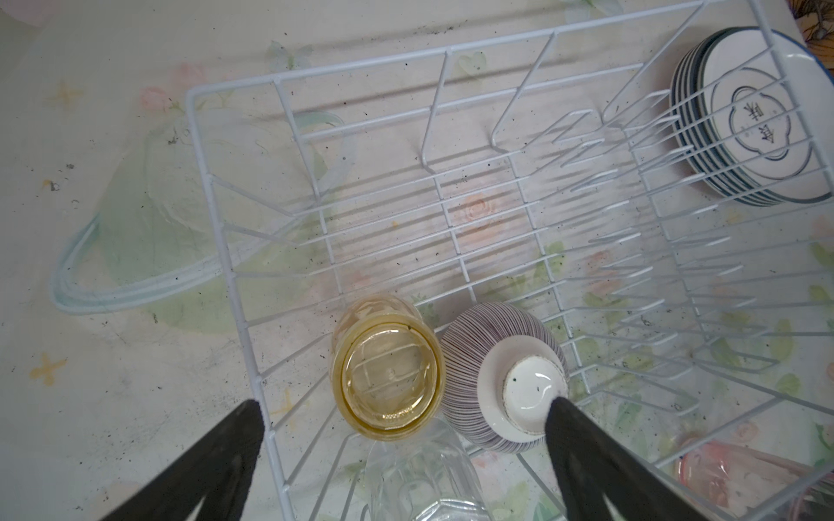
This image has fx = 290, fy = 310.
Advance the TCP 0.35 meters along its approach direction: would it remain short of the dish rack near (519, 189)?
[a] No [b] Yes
[a]
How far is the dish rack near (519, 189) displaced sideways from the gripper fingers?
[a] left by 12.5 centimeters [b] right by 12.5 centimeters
[b]
